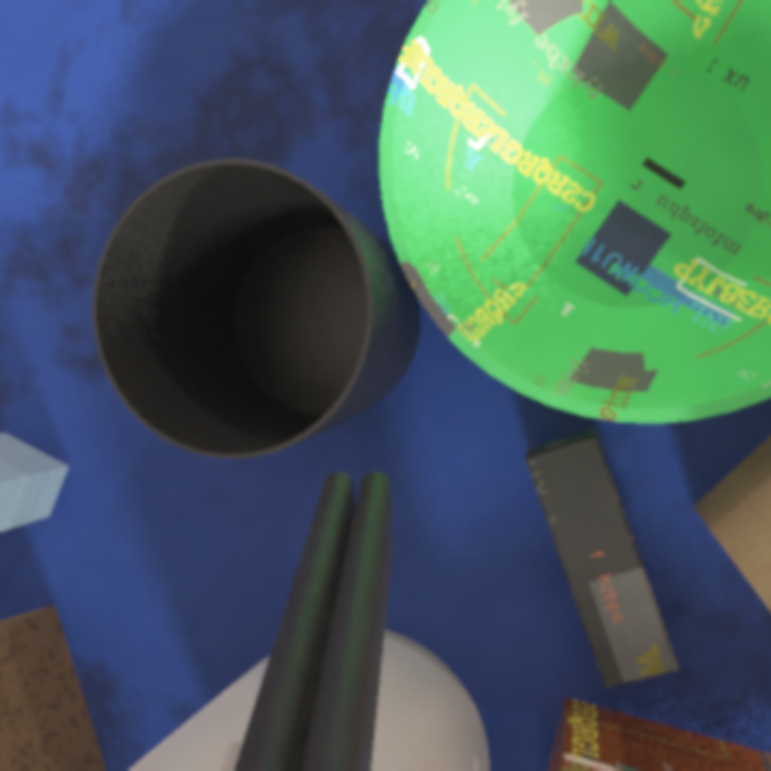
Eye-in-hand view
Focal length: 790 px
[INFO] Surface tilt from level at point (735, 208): 0°
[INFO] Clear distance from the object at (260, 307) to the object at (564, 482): 40 millimetres
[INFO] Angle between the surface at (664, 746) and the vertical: 0°
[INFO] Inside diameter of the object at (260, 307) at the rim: 61 millimetres
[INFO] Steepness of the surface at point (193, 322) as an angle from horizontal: 86°
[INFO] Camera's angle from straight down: 14°
